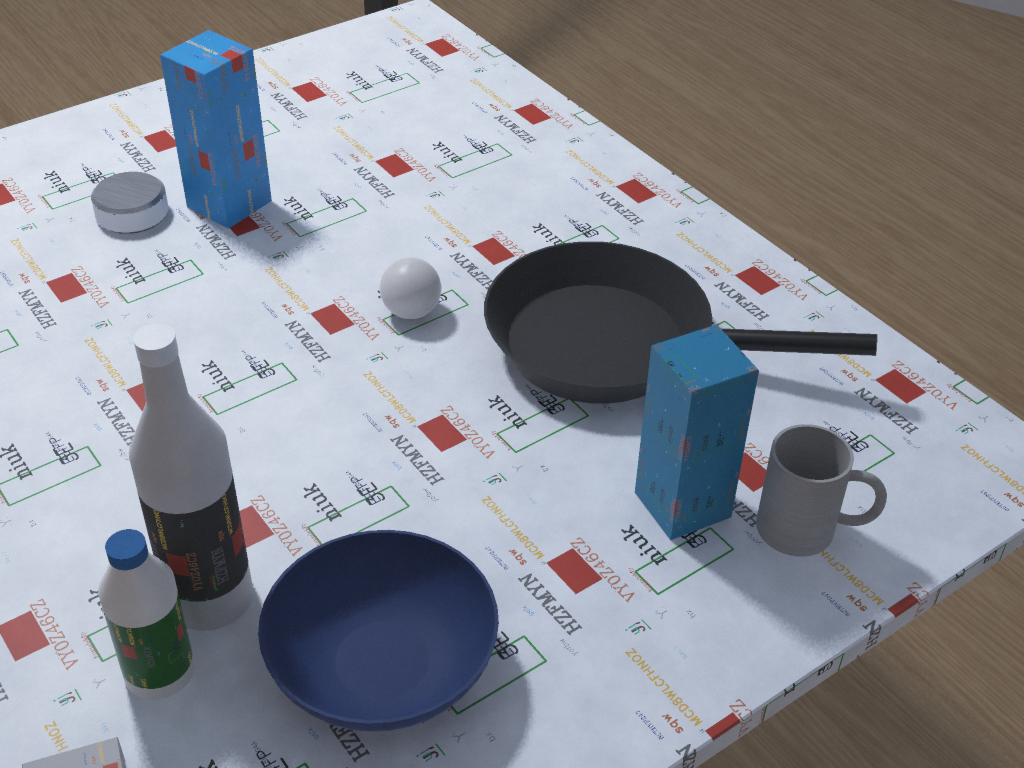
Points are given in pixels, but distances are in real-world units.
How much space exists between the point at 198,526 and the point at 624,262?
0.622 meters

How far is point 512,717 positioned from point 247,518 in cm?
32.6

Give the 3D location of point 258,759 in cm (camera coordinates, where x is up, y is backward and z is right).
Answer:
(-29.8, -107.3, -20.1)

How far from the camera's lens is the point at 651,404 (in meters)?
1.199

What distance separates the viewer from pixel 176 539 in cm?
108.4

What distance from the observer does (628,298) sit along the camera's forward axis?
1.501m

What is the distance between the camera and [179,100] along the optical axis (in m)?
1.507

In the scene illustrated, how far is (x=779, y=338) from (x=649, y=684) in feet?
1.363

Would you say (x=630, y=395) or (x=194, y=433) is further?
(x=630, y=395)

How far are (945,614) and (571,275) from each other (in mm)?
1130

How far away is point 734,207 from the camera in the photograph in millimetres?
3133

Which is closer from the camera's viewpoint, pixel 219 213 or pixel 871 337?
pixel 871 337

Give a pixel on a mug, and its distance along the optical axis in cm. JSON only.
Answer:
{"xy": [805, 503], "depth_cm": 118.9}

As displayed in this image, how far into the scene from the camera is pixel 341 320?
1.472m

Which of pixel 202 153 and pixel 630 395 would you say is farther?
pixel 202 153

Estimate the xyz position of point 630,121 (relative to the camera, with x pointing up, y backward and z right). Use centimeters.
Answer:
(65.9, -339.9, 29.8)

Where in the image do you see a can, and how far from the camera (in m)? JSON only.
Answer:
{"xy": [129, 202], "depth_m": 1.567}

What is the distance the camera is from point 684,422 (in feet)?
3.772

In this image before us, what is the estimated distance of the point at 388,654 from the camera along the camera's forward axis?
114.4 centimetres
